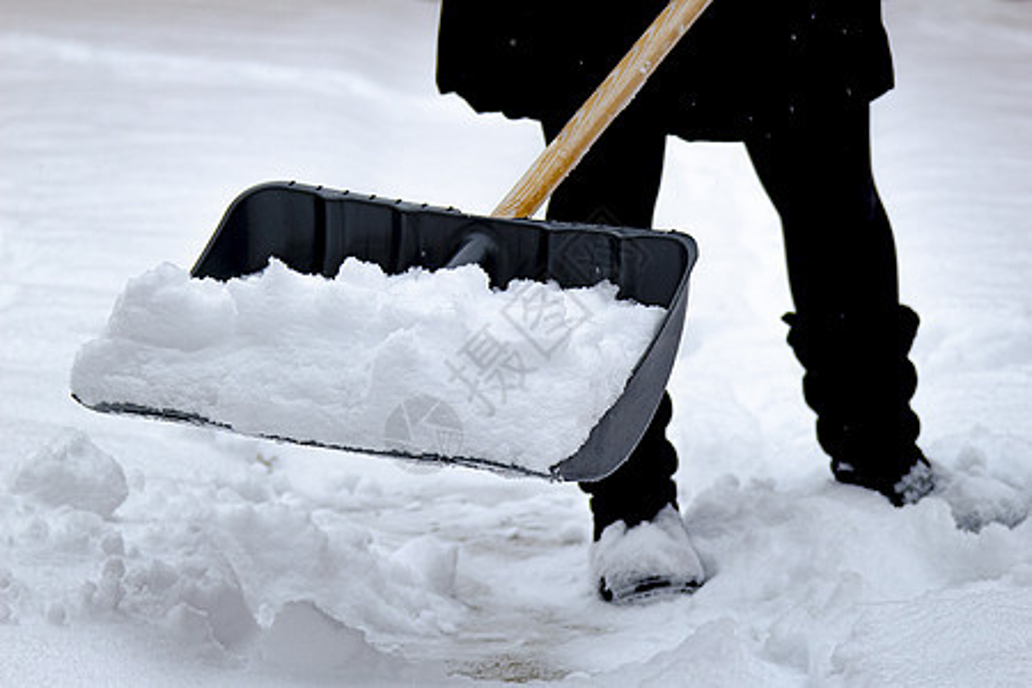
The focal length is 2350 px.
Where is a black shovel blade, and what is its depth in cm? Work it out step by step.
Position in the image: (464, 241)
Opposite edges: (221, 223), (679, 333)
Size in the image = √((679 − 221)² + (333 − 223)²) = 471 px
True size ≈ 41.1 cm
Depth = focal length × true size / size in the image = 2350 × 41.1 / 471 = 205.1 cm
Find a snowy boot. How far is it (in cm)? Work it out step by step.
Position in the image: (643, 524)
Opposite edges: (638, 599), (663, 397)
Size in the image = √((663 − 638)² + (599 − 397)²) = 204 px
True size ≈ 19.2 cm
Depth = focal length × true size / size in the image = 2350 × 19.2 / 204 = 221.2 cm
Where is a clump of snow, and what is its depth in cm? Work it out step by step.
Position in the image: (374, 356)
Opposite edges: (86, 347), (631, 370)
Size in the image = √((631 − 86)² + (370 − 347)²) = 545 px
True size ≈ 42.2 cm
Depth = focal length × true size / size in the image = 2350 × 42.2 / 545 = 182.0 cm
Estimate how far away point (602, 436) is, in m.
1.800
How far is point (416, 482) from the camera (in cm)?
252.7
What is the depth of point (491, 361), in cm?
180.7
